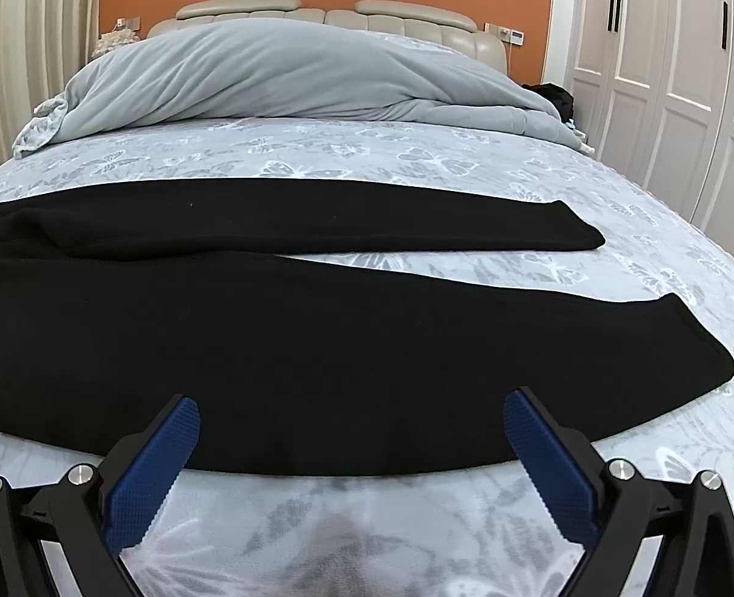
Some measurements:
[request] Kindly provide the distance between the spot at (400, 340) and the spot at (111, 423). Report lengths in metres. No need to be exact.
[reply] Approximately 0.17 metres.
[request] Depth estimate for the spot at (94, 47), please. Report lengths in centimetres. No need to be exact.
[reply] Approximately 137 centimetres.
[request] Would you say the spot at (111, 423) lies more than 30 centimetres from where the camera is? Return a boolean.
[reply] False
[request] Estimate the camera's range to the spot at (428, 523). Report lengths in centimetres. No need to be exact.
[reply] Approximately 14 centimetres.
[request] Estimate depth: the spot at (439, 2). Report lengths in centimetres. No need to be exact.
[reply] Approximately 149 centimetres.
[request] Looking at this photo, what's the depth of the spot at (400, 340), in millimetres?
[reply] Approximately 223 millimetres.
